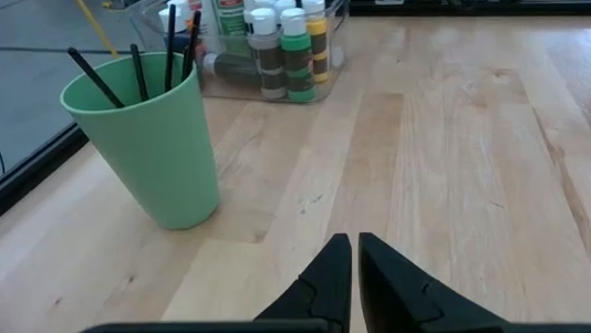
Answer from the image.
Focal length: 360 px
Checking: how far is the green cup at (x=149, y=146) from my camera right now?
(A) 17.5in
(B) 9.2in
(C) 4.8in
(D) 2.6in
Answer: B
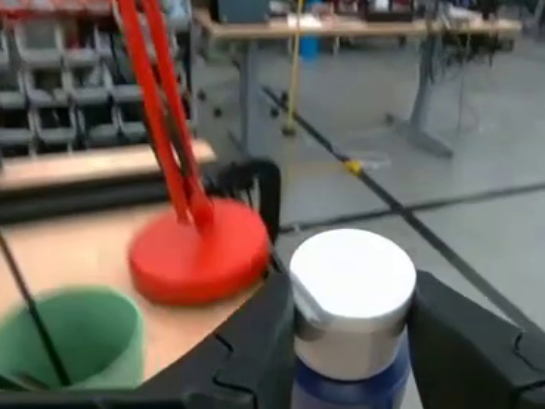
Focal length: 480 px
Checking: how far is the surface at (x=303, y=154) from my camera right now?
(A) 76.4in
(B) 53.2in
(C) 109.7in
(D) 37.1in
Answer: C
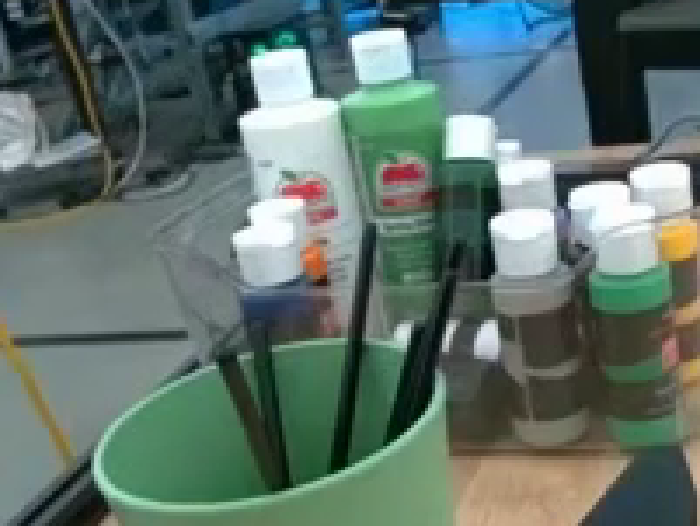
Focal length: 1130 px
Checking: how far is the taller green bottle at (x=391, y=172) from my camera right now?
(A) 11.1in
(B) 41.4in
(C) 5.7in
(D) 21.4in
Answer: D
